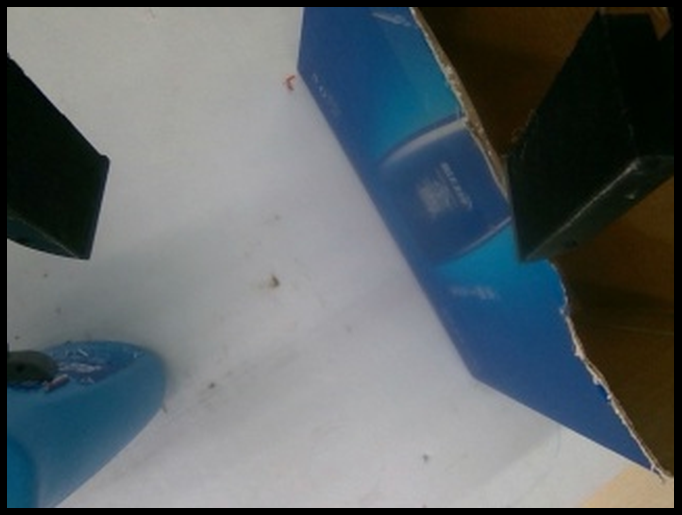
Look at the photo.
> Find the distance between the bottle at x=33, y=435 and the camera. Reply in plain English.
14.0 centimeters, roughly.
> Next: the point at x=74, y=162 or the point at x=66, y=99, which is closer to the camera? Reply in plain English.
That would be the point at x=74, y=162.
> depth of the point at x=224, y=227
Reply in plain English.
About 29.6 centimeters from the camera.
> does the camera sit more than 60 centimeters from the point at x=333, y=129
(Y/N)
N
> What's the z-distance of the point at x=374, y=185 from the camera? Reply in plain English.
It's 28.3 centimeters away.
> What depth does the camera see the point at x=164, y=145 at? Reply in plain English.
It's about 29.5 centimeters away.
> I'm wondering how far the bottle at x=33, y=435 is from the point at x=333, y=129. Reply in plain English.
Estimated: 23.4 centimeters.
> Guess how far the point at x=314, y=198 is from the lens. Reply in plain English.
It's 30.5 centimeters away.
